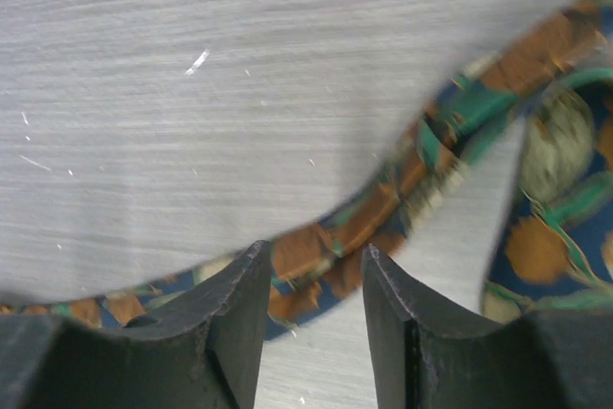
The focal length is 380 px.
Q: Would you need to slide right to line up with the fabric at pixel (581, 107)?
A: Yes
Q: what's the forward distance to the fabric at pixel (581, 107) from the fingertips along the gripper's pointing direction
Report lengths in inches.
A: 2.9in
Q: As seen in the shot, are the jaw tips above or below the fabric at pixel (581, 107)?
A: Below
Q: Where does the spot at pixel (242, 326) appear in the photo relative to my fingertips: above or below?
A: Below
